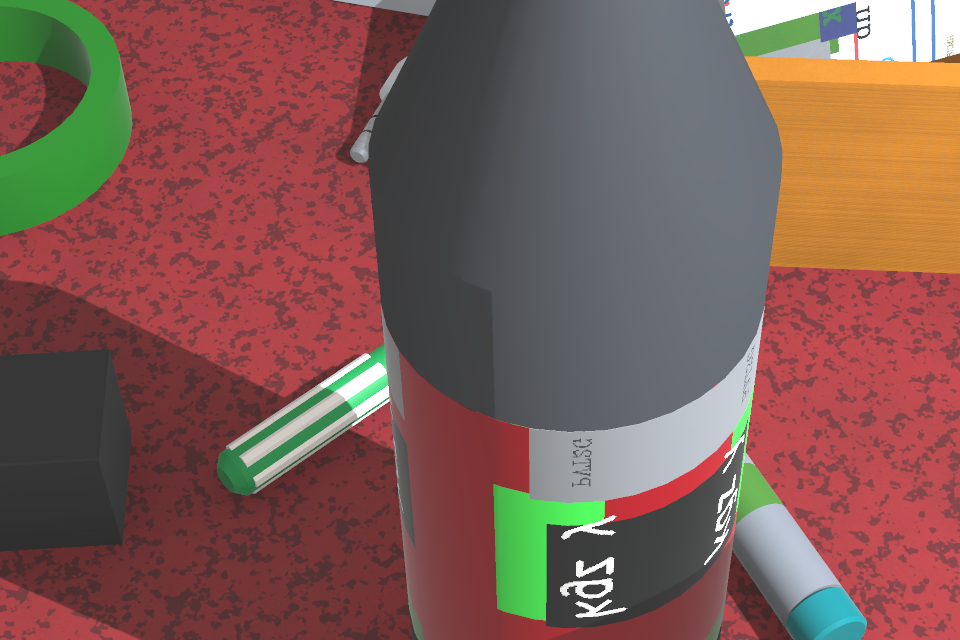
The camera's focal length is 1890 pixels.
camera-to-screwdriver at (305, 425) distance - 20.7 in
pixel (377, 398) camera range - 21.2 in
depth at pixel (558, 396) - 13.5 in
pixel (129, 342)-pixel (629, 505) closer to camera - pixel (629, 505)
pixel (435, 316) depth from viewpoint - 13.4 in
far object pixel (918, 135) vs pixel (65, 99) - pixel (65, 99)
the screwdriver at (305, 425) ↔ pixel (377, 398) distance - 0.9 in
